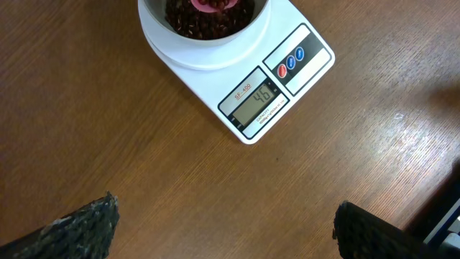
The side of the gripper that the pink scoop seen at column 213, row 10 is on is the left.
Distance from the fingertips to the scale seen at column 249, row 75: 200 millimetres.
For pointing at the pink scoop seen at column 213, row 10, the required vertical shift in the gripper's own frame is up.
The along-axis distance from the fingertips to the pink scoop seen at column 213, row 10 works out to 157 millimetres.
